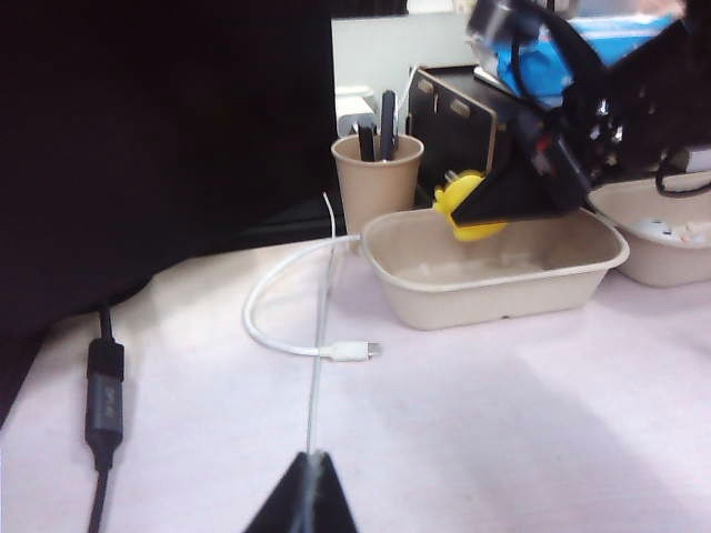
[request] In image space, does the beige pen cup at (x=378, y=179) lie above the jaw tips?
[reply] yes
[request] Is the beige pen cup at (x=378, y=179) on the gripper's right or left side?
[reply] right
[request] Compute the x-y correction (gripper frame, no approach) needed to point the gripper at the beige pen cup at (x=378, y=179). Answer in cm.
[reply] right 1.7 and down 5.0
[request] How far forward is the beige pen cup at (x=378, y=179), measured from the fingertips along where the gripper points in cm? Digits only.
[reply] 31.0
